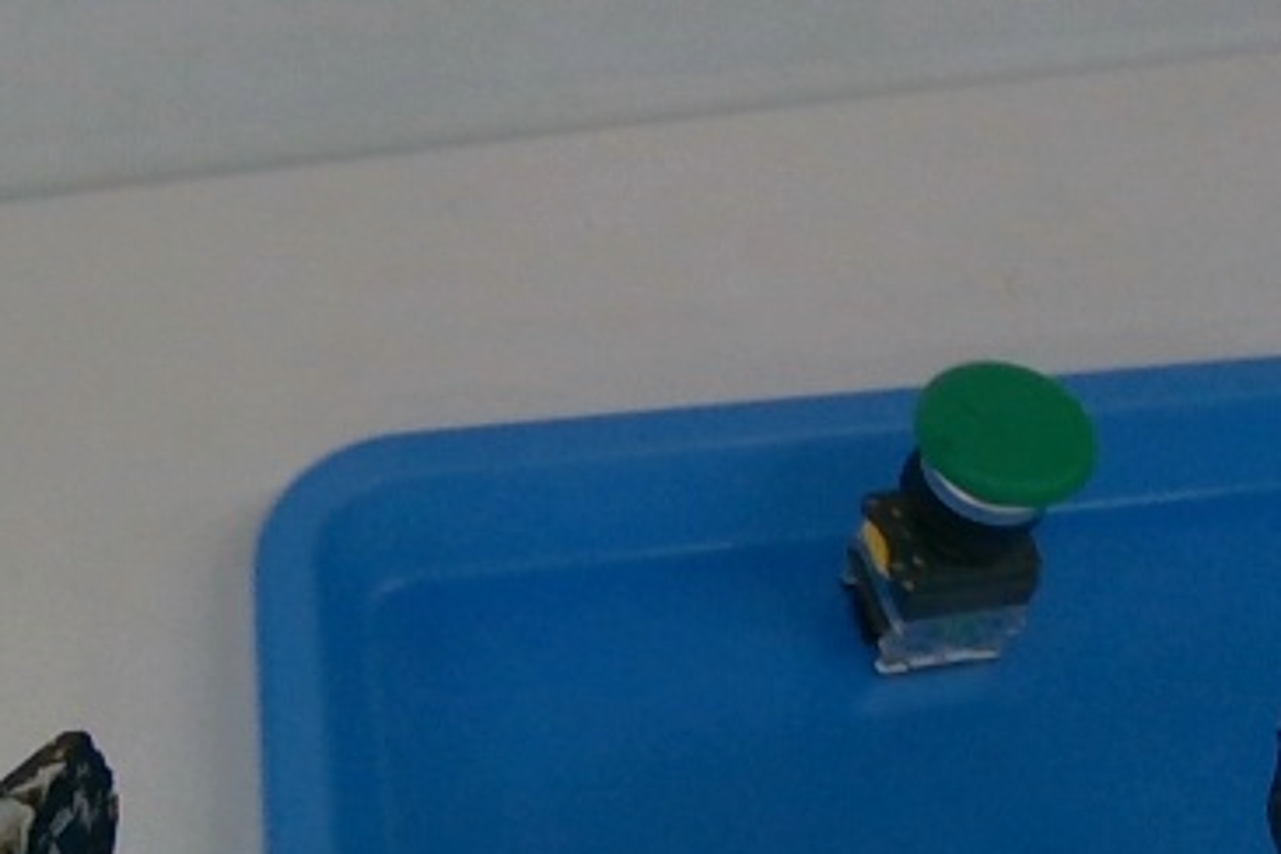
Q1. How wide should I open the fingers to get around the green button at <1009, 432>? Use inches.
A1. 1.5

